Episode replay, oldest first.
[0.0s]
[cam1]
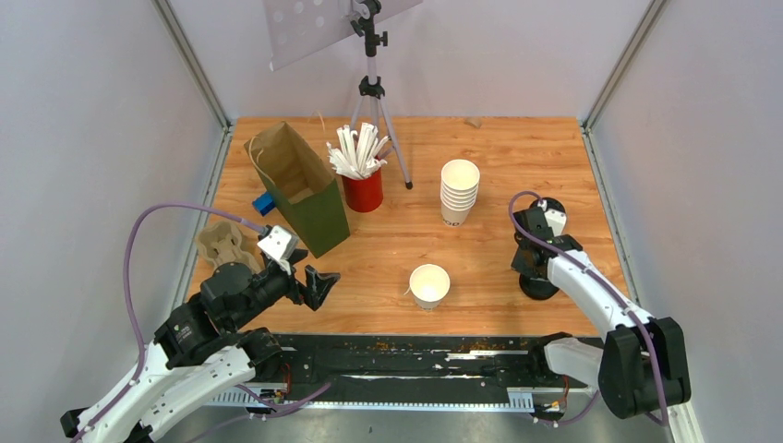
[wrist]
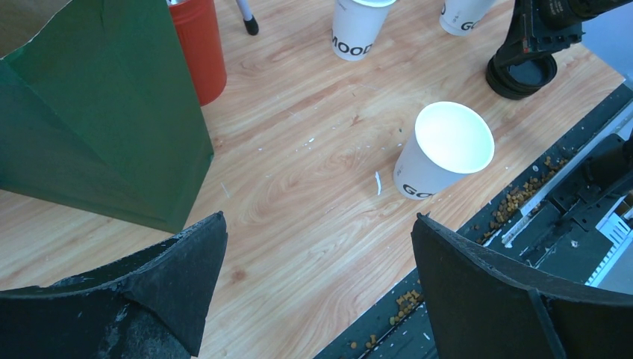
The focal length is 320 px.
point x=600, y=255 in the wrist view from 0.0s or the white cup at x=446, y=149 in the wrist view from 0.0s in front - the white cup at x=446, y=149 in the wrist view from 0.0s
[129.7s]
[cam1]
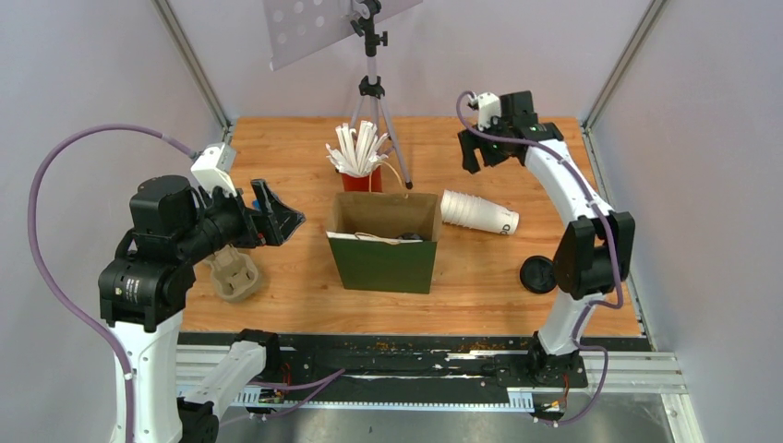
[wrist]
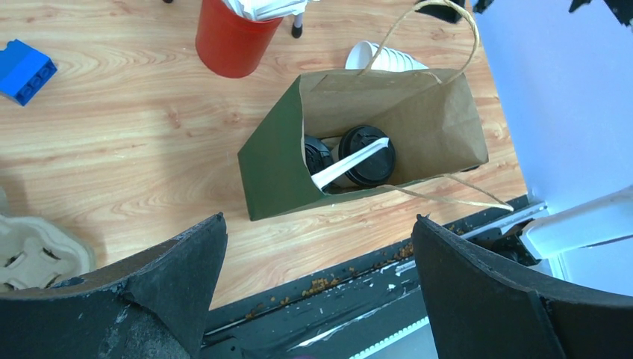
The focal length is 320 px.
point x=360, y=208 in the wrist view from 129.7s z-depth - 59.4 cm
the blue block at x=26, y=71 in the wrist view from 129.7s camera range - 38.3 cm
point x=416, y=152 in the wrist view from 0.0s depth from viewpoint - 33.8 cm
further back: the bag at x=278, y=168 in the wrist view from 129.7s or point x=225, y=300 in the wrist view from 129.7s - point x=225, y=300 in the wrist view from 129.7s
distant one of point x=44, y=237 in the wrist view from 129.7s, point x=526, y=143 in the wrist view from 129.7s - point x=526, y=143 in the wrist view from 129.7s
